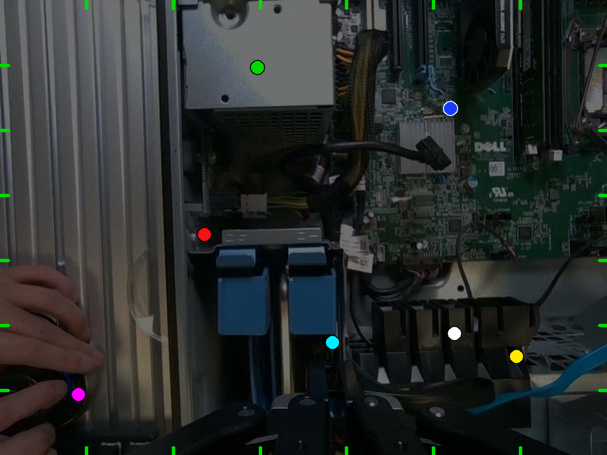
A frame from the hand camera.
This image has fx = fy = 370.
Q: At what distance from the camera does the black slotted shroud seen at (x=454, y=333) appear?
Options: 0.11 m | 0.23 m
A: 0.23 m
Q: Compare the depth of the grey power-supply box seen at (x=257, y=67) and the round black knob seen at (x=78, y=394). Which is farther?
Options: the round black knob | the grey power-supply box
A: the round black knob
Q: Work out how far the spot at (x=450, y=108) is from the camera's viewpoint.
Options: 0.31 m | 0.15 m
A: 0.31 m
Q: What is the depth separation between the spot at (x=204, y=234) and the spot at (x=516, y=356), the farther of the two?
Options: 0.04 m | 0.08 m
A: 0.04 m
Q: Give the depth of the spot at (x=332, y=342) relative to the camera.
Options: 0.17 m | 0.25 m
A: 0.17 m
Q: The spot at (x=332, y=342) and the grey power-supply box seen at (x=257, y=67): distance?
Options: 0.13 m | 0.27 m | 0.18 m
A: 0.13 m
